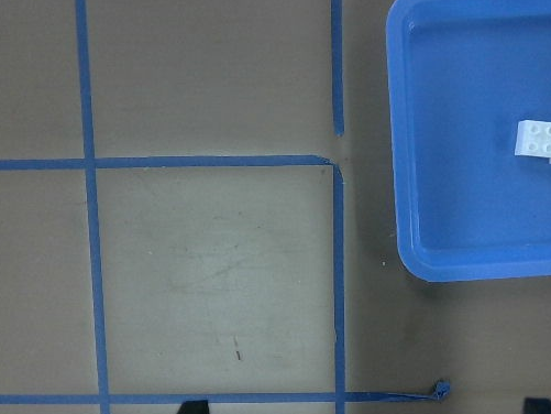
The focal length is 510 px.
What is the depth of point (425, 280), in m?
0.506
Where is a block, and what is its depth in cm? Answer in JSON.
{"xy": [538, 137], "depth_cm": 47.2}
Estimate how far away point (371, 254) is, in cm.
50.4
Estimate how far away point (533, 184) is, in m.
0.496
